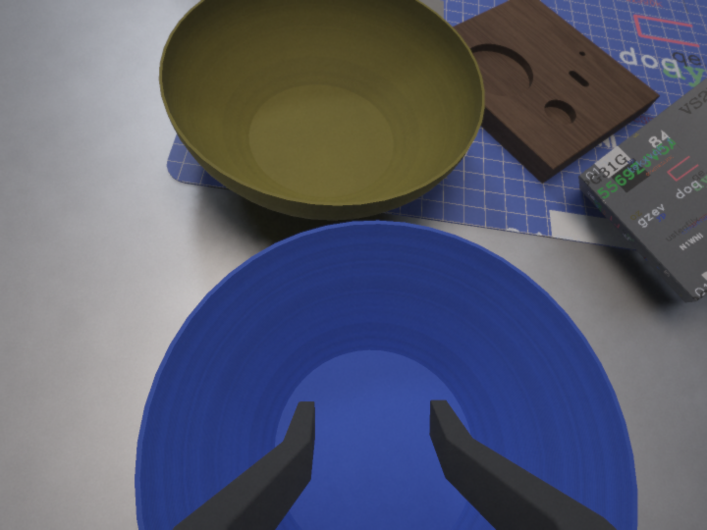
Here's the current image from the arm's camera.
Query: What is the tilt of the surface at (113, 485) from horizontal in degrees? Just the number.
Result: 0
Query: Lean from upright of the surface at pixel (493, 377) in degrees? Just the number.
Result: 42
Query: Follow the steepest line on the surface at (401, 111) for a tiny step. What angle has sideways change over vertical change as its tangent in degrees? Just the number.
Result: 56
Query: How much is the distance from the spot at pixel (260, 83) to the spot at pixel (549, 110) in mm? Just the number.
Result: 173
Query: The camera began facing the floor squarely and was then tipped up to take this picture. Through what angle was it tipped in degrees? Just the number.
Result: 28
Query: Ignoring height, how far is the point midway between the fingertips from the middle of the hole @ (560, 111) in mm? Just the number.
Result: 225
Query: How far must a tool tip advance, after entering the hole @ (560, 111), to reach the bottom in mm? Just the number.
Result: 6
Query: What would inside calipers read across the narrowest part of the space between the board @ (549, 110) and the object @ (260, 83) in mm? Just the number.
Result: 23
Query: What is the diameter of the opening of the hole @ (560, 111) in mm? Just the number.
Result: 20
